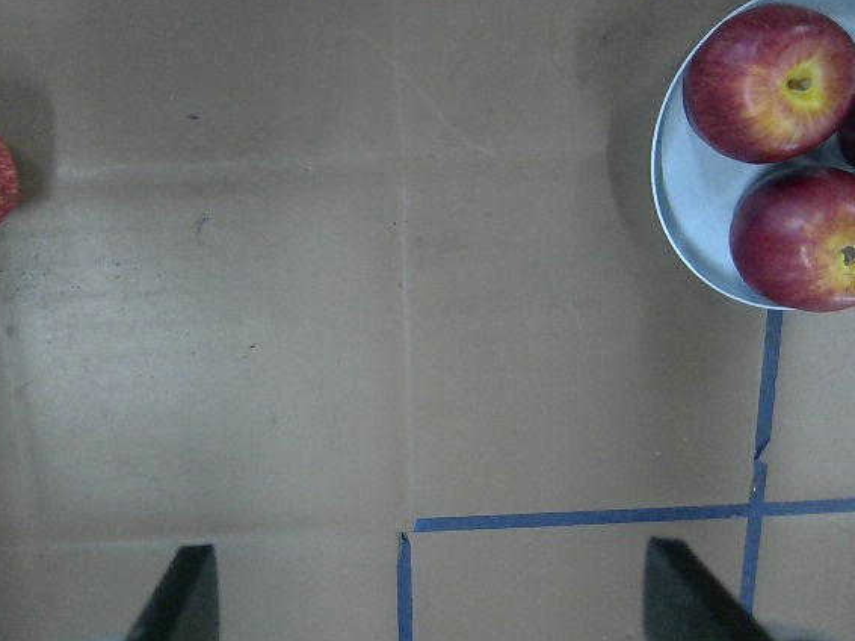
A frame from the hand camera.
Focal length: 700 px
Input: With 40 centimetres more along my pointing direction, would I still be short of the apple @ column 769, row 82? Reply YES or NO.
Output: NO
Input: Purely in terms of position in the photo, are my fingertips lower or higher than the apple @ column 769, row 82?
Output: lower
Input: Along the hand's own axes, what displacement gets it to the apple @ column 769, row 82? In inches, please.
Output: 6.9 inches to the right, 5.8 inches up and 7.5 inches forward
